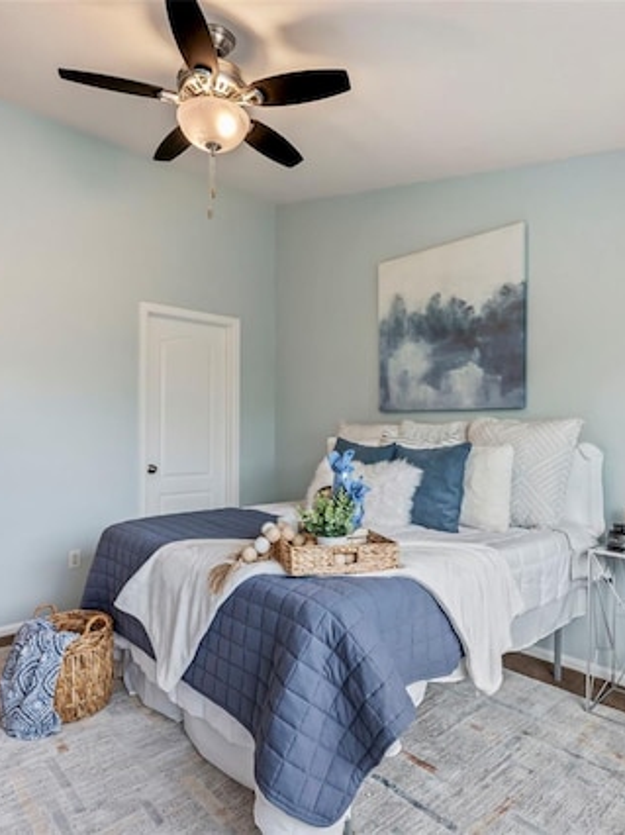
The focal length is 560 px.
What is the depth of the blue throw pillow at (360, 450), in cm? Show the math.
Endpoints: (333, 448), (395, 456)
True span ≈ 32.6 cm
Span in pixels = √((395 − 333)² + (456 − 448)²) = 63 px
Distance from the camera = focal length × true span ÷ span in pixels = 560 × 32.6 ÷ 63 = 289.8 cm
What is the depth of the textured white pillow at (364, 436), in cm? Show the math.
Endpoints: (337, 434), (399, 434)
True span ≈ 38.1 cm
Span in pixels = 399 − 337 = 62 px
Distance from the camera = focal length × true span ÷ span in pixels = 560 × 38.1 ÷ 62 = 344.1 cm
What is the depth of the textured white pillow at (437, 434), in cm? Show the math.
Endpoints: (399, 432), (467, 434)
True span ≈ 39.2 cm
Span in pixels = √((467 − 399)² + (434 − 432)²) = 68 px
Distance from the camera = focal length × true span ÷ span in pixels = 560 × 39.2 ÷ 68 = 322.8 cm
